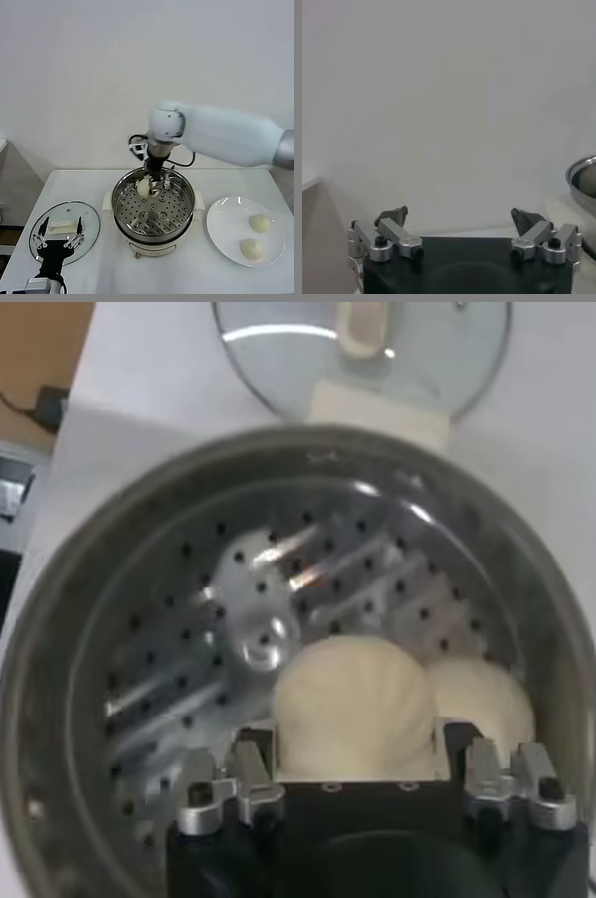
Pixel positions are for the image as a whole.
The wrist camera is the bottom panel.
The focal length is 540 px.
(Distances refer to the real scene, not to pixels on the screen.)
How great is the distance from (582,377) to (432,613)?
0.364m

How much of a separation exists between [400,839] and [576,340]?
0.562 meters

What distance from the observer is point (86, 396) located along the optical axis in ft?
1.651

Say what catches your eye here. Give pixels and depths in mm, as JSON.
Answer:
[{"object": "perforated tray", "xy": [215, 652], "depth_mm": 314}, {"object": "cream-white baozi", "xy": [353, 704], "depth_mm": 228}]

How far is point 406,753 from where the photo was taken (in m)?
0.222

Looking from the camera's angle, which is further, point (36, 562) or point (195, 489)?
point (36, 562)

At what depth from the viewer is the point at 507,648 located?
0.315 metres

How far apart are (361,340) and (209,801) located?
45.2cm

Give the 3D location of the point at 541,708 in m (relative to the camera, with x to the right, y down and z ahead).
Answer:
(0.142, 0.063, 0.300)

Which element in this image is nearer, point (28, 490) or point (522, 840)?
point (522, 840)

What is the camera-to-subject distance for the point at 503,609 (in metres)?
0.309

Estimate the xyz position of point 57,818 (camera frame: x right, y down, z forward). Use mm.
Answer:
(-120, 110, 272)

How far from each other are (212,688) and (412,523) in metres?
0.150

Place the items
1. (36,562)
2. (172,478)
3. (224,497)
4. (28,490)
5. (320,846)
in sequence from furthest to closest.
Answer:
(28,490) → (36,562) → (224,497) → (172,478) → (320,846)

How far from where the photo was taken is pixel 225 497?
292mm

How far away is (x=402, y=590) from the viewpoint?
1.035 feet

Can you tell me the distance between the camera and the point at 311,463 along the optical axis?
0.281 m

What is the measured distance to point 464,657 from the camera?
12.43 inches
